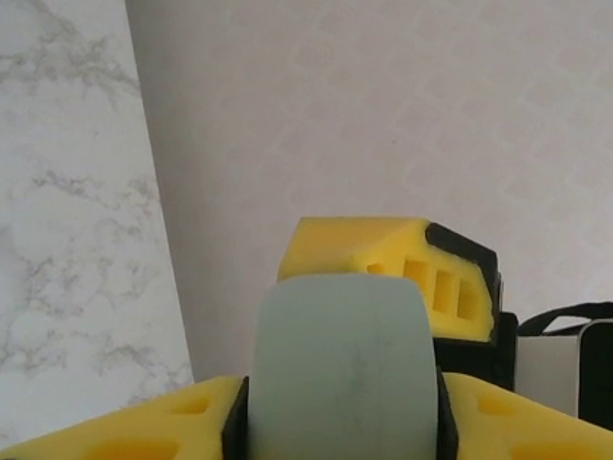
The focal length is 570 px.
| straight-line distance the pale green case at (339, 393) to the spot at pixel (568, 95) | 0.644 m. |
| true distance the spot at pixel (152, 108) to the spot at pixel (434, 396) | 0.743 m. |
| the pale green case at (339, 393) z distance from camera | 0.081 m. |
| Distance (the spot at pixel (440, 149), the spot at pixel (594, 267)) | 0.222 m. |
| lens-to-spot at pixel (152, 108) distance | 0.765 m. |
